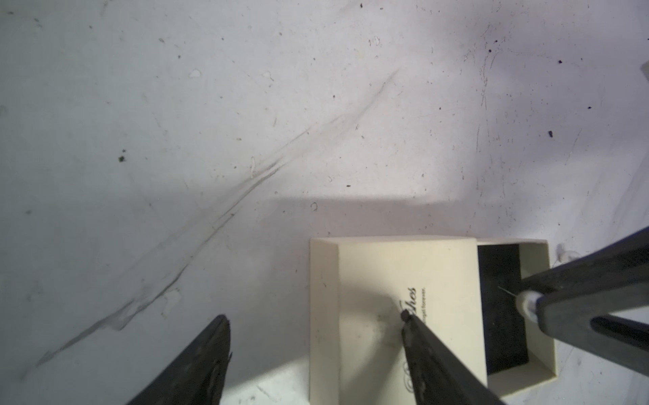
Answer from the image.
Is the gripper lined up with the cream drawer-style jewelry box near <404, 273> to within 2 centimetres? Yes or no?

No.

